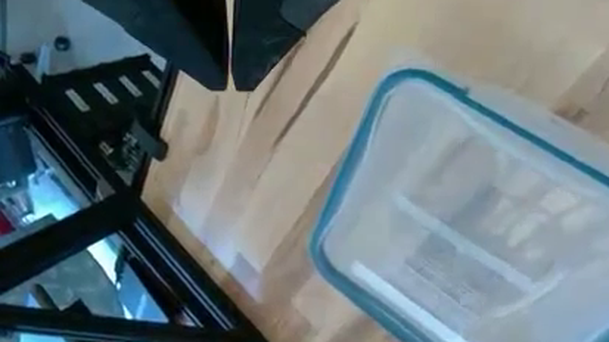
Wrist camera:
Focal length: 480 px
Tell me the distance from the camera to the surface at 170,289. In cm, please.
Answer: 61.9
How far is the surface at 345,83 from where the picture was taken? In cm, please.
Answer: 36.8
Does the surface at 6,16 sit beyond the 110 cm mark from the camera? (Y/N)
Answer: Y.
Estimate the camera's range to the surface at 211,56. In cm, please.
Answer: 8.4
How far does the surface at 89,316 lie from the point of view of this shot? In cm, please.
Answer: 49.6
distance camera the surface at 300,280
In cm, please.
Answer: 49.5
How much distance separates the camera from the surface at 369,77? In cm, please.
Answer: 35.5
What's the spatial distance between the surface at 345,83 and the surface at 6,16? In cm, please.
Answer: 257.2
